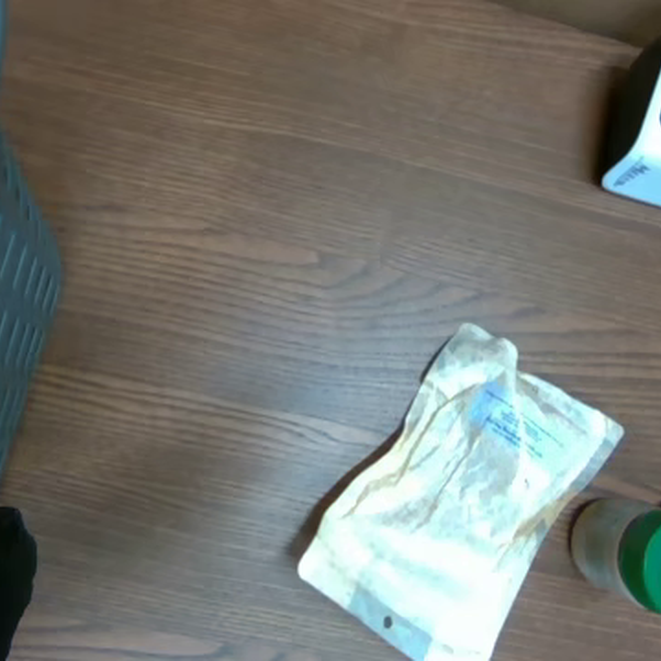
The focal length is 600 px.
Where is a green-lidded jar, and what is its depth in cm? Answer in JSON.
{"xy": [608, 549], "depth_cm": 40.0}
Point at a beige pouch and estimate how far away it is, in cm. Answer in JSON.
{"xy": [434, 529], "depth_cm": 41.3}
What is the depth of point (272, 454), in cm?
43.0
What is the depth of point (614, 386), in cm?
47.7
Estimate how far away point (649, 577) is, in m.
0.086
